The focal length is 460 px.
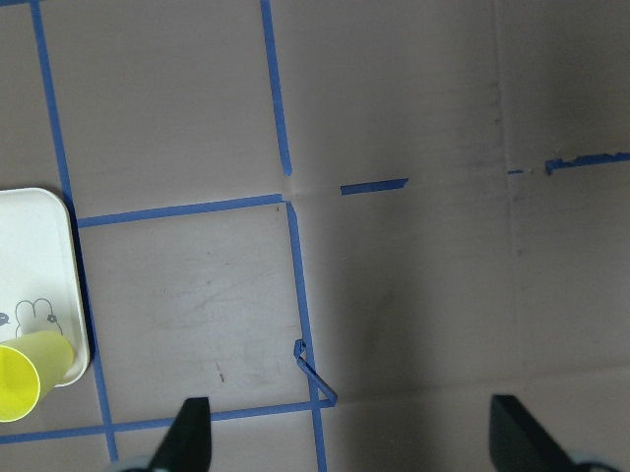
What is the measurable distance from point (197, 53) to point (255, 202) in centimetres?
16.7

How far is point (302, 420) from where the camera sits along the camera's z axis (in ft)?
1.723

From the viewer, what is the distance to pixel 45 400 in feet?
1.715

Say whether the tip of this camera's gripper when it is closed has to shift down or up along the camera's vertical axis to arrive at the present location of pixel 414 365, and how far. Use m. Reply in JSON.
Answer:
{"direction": "down", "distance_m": 0.090}

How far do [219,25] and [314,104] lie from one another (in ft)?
0.423

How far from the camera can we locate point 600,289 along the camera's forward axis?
51.0 cm

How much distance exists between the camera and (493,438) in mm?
144

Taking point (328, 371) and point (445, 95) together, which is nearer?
point (445, 95)

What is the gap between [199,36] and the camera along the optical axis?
47.8 centimetres

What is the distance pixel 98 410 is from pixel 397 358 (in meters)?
0.348

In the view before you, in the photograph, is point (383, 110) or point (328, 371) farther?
point (328, 371)

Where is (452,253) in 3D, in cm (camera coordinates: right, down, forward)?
(14.7, 2.0, 50.4)

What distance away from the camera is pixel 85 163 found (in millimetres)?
493

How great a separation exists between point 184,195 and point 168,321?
14.3 cm

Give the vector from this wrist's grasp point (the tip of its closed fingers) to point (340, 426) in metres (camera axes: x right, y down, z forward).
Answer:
(0.012, 0.163, 0.366)

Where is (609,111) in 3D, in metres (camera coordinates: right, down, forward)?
(0.313, -0.134, 0.488)

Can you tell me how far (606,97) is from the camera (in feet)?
1.596

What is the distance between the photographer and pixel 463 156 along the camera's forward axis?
49.3 centimetres

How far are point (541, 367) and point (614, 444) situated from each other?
13.3 cm

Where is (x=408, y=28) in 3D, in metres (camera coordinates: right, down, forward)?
(0.093, -0.218, 0.478)

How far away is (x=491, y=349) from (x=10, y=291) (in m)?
0.544

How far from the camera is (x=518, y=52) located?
48.1 centimetres

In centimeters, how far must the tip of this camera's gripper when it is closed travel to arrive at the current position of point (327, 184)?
35.4

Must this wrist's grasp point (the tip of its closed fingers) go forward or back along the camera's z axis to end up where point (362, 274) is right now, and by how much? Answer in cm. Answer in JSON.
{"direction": "forward", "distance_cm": 34.6}
